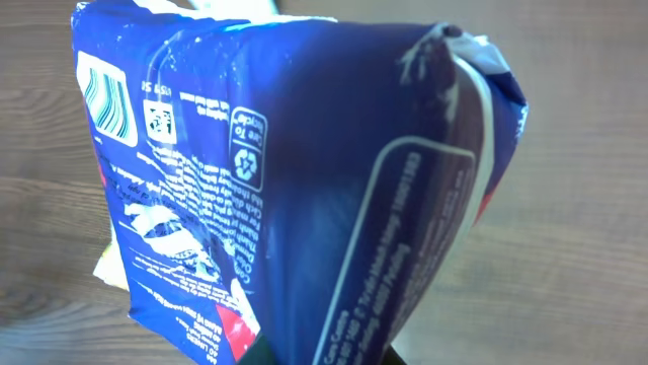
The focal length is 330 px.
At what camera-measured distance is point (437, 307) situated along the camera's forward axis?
0.36m

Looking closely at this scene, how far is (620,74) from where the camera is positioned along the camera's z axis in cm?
33.0

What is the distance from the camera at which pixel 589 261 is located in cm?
33.7

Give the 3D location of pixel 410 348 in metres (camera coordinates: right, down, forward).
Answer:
(0.101, 0.189, 0.369)

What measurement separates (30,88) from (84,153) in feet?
0.41

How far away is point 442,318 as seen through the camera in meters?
0.36

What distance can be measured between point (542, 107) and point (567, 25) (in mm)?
88

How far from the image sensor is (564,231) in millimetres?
340

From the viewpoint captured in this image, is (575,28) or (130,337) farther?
(130,337)

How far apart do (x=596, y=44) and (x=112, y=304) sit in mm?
647

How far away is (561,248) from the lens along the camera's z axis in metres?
0.34

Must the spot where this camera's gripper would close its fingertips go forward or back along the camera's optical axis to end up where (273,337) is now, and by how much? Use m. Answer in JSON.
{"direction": "back", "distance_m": 0.031}

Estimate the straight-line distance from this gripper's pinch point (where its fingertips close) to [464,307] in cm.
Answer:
32.4

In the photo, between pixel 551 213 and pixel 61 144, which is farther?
pixel 61 144

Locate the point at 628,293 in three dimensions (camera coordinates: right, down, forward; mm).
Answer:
(312, 114, 331)

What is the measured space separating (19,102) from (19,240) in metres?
0.19

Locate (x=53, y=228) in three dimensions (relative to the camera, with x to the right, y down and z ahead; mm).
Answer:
(-370, 66, 449)

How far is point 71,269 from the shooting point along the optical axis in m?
0.45

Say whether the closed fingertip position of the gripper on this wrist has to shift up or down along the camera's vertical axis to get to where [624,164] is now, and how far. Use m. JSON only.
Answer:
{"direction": "up", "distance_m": 0.051}

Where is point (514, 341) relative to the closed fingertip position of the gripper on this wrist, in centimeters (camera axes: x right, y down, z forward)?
(20.9, 13.7, 25.5)

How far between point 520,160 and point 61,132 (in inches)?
22.75

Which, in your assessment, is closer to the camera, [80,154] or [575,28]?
[575,28]

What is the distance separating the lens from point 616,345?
0.33 m

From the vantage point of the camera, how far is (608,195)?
0.33 m

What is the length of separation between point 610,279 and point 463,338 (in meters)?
0.16
